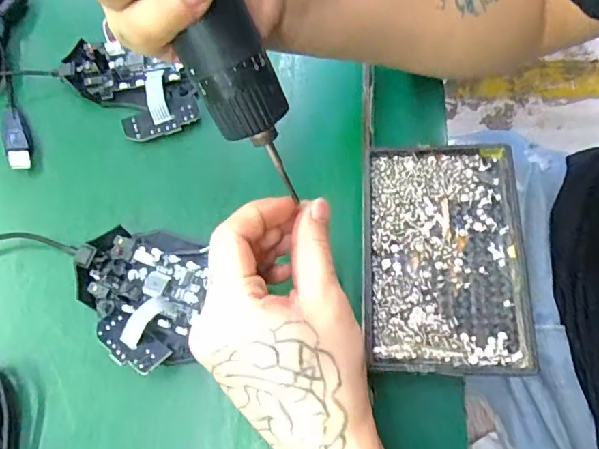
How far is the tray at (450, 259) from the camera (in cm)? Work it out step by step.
Edges: (449, 145), (449, 375)
Actual size ≈ 13.9 cm
Apparent size = 375 - 145 = 230 px
Focal length ≈ 490 px
Distance = focal length * actual size / apparent size = 490 * 13.9 / 230 = 29.6 cm
